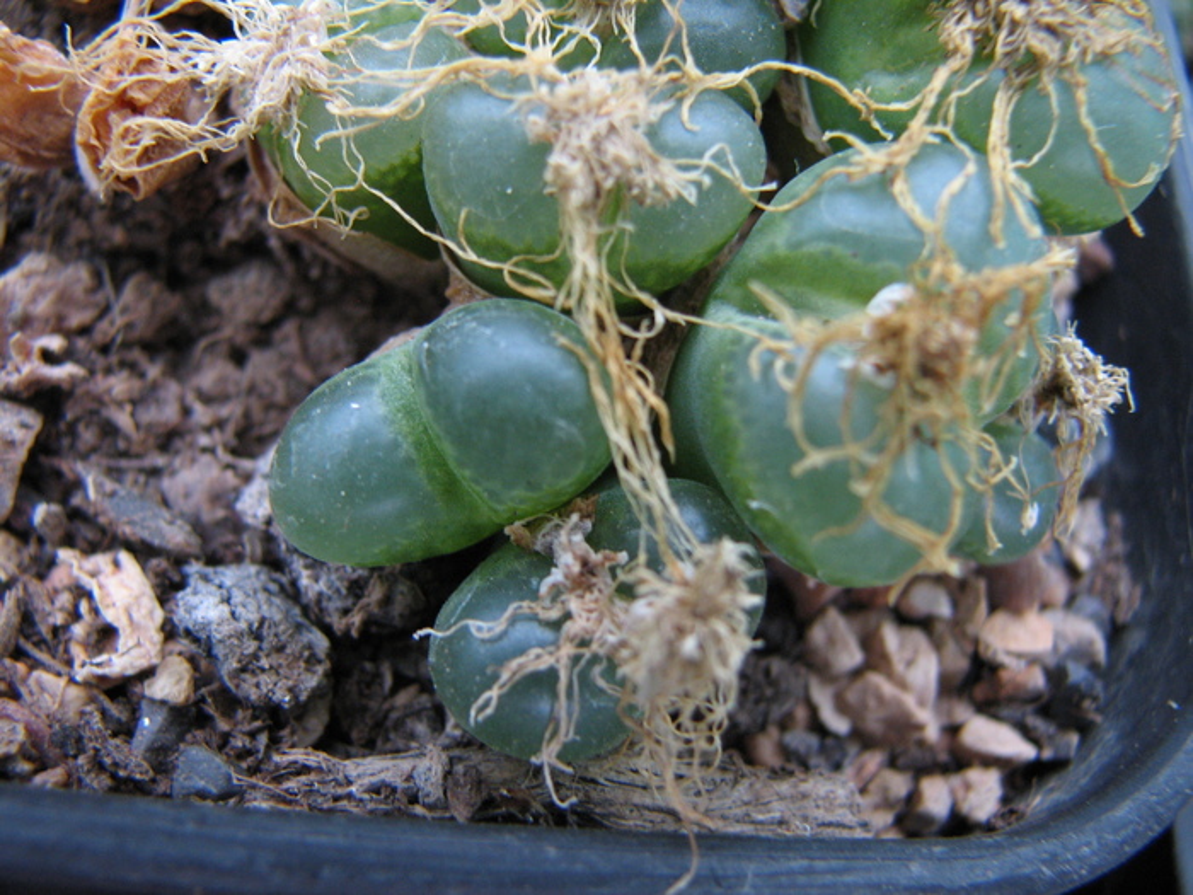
Is the plump green leaf pair at pixel x=846, y=404 or the spot at x=1071, y=641 the nearer one?
plump green leaf pair at pixel x=846, y=404
Distance of the small pebble at pixel x=885, y=711 from the lens, in cm?
7.9
How far off is the dried brown husk at pixel x=138, y=115 from whoever took this picture, in cm?
7.2
What's the depth of the wood chip at pixel x=116, y=614 in this frame, in cm?
7.0
